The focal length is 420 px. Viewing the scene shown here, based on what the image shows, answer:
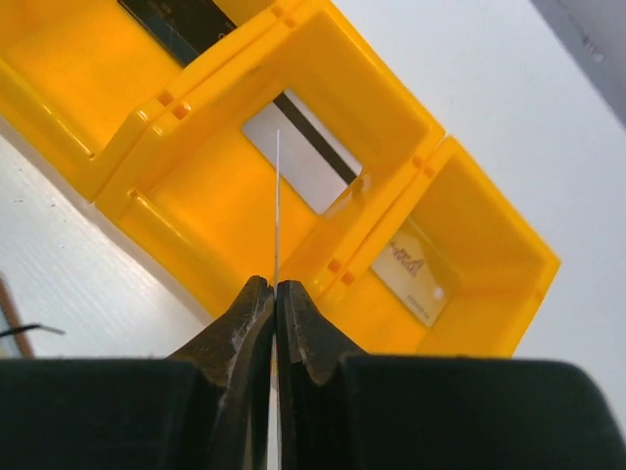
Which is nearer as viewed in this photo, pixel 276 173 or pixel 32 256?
pixel 32 256

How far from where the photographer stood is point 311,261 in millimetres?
245

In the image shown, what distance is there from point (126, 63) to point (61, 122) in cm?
8.1

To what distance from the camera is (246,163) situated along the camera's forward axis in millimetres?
295

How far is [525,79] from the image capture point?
434 mm

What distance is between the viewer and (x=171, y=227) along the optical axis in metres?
0.227

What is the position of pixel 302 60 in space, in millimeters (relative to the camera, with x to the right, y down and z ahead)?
(-7, -118, 285)

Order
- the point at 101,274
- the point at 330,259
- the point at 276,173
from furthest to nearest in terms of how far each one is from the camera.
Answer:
the point at 276,173, the point at 101,274, the point at 330,259

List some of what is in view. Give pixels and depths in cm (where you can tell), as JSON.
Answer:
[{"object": "thin pale card", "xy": [278, 196]}, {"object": "silvery grey card", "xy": [300, 162], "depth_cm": 31.2}, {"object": "tan-gold card", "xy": [406, 270], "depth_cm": 32.9}]

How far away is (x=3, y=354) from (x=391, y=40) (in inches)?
14.52

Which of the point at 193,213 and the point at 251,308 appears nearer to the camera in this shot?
the point at 251,308

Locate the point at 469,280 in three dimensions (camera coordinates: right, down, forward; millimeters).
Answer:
(117, 34, 328)

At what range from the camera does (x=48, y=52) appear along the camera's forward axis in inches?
9.90

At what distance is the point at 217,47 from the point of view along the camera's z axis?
21.8cm

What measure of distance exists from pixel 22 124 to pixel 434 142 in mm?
237

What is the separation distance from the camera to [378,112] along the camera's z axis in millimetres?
282

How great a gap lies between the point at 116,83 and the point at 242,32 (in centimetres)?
10.0

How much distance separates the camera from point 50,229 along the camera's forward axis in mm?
239
